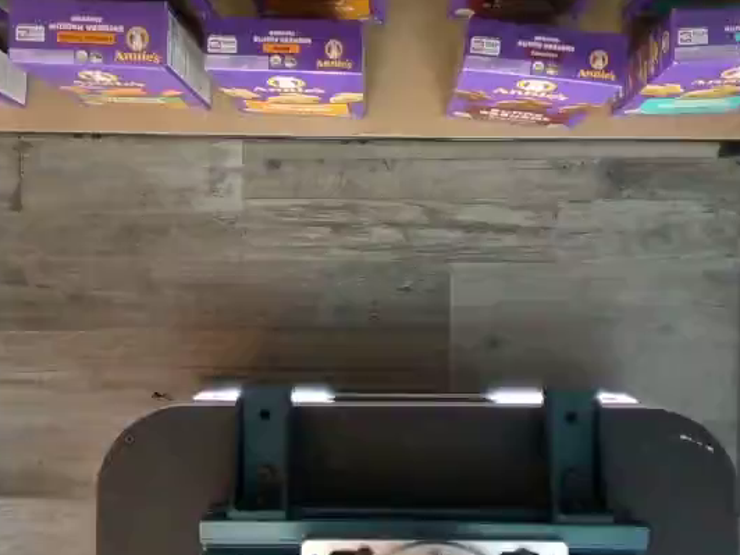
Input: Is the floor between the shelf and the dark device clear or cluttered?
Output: Mostly clear
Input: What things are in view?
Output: Purple Annie's boxes, a tan shelf, a wood-look floor and a dark mechanical device
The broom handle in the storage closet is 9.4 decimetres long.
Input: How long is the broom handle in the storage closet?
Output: 9.4 decimetres
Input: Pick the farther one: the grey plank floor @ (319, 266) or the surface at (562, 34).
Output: grey plank floor @ (319, 266)
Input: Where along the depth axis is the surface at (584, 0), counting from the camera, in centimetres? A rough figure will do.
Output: 85
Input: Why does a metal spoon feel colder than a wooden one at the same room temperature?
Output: Metal conducts heat away from your hand faster than wood does.
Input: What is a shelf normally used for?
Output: A shelf is used for storing or displaying items.
